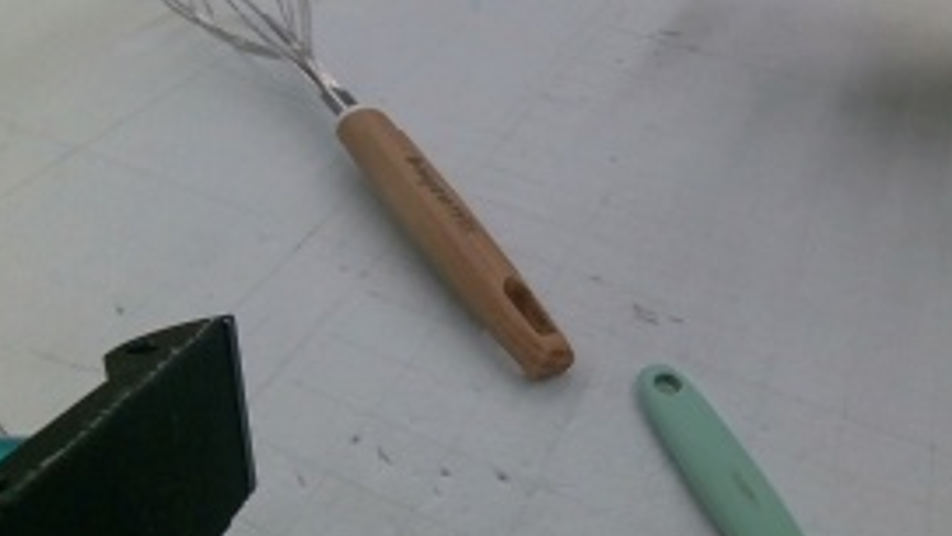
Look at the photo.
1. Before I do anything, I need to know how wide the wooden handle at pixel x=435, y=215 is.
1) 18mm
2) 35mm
1
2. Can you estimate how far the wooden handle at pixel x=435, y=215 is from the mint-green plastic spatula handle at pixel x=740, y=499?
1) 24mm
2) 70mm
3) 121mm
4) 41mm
3
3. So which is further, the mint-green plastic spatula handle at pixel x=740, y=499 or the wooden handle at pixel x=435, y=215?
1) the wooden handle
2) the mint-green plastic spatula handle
1
